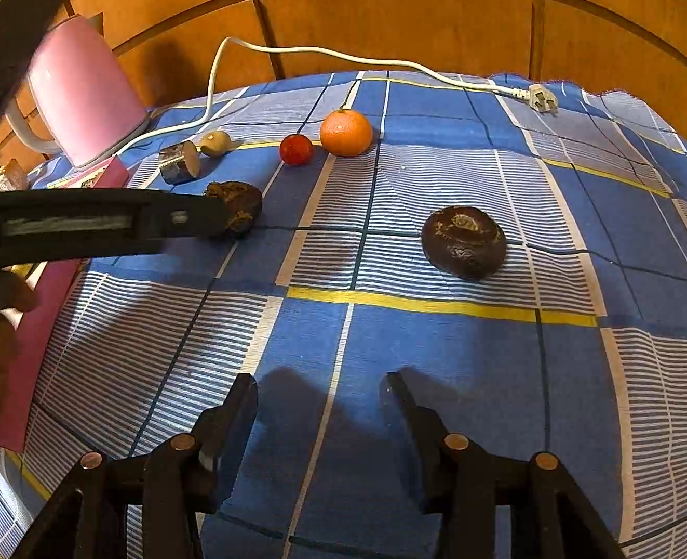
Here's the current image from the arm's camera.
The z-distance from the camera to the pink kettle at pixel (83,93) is 26.1 centimeters.
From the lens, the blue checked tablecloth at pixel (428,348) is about 13.0 centimeters away.
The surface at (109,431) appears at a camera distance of 11.0 centimeters.
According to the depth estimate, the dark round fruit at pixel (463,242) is 14.1 centimeters from the camera.
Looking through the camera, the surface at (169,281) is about 17.1 centimeters away.
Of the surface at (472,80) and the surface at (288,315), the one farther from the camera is the surface at (472,80).
